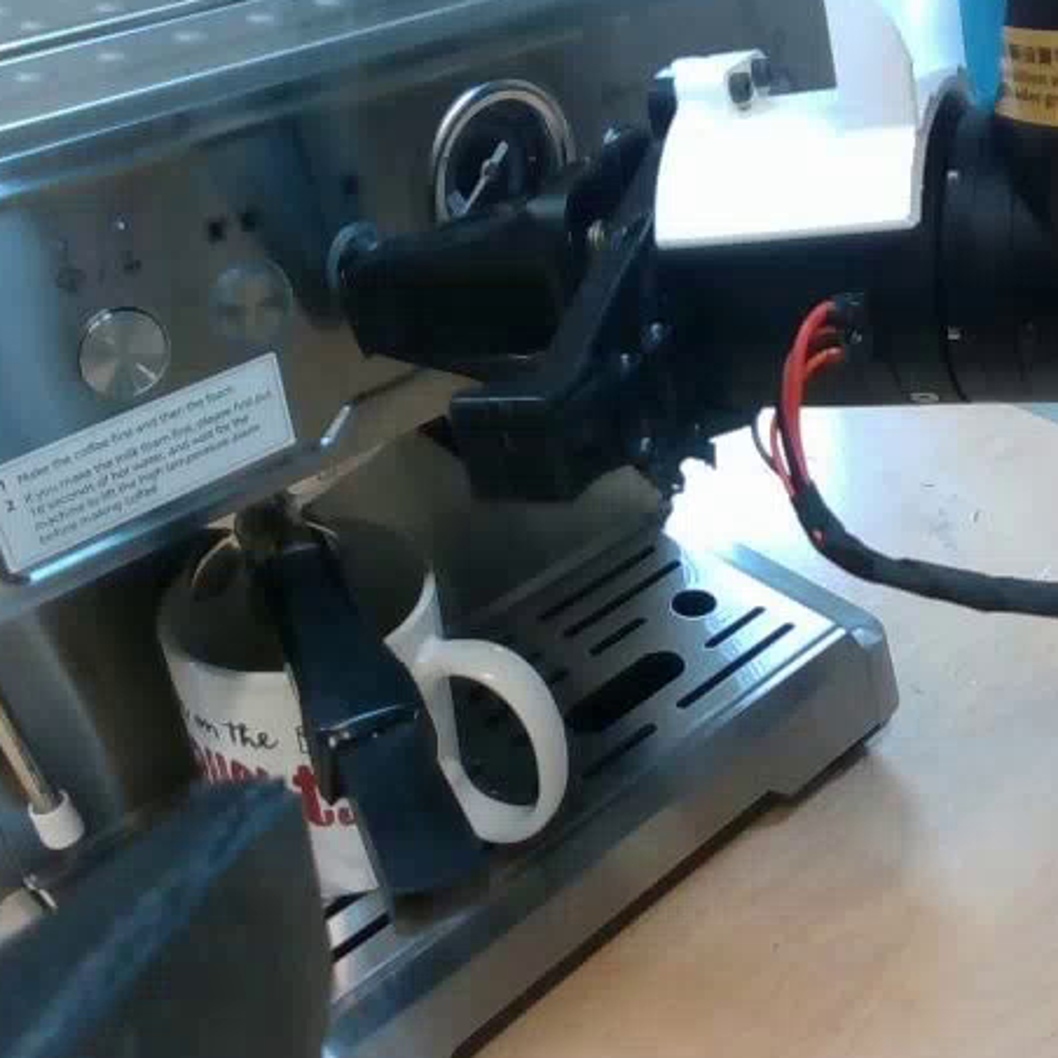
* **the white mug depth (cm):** 40.6
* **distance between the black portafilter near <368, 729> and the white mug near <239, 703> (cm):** 10.8
